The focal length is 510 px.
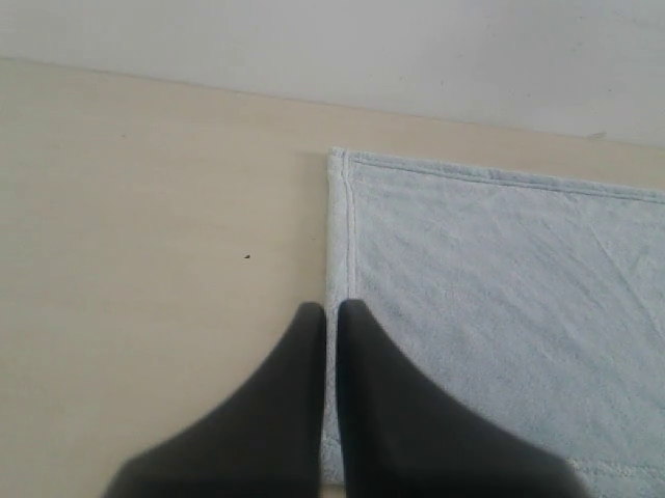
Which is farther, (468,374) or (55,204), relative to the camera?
(55,204)

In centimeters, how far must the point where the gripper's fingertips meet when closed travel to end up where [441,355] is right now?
24.3

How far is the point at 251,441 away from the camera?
2.41 inches

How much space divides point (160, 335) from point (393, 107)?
44.3cm

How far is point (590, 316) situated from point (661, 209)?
231mm

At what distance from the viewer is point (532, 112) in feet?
2.129

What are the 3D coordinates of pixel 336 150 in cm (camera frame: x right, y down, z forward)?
(0.6, -8.3, 56.1)

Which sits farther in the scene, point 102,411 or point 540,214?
point 540,214

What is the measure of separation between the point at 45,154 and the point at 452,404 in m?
0.513

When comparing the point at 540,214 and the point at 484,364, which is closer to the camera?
the point at 484,364

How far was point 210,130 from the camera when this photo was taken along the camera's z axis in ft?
1.874

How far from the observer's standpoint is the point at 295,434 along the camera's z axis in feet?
0.207

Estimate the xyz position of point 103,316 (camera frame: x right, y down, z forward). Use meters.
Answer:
(-0.149, 0.060, 0.338)

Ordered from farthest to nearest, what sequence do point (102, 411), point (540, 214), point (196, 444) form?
point (540, 214), point (102, 411), point (196, 444)

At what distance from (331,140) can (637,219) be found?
12.88 inches

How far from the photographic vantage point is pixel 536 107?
64.3 centimetres

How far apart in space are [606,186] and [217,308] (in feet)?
1.459

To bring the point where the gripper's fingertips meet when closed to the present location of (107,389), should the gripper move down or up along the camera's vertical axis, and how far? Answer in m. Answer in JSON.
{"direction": "down", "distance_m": 0.062}

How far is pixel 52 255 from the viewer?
0.379 m

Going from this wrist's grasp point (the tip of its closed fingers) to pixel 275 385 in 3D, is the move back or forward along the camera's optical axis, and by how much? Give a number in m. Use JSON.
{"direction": "back", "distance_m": 0.041}

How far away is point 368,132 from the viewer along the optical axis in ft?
2.019

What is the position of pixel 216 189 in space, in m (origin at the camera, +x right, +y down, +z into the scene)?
(-0.106, -0.034, 0.476)

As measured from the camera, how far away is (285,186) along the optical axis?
0.494 m

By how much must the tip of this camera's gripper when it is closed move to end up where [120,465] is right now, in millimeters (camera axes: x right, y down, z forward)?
(-108, 89, 142)

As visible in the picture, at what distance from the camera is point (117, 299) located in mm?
352

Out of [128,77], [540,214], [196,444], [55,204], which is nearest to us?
[196,444]

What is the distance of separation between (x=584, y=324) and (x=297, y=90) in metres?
0.435
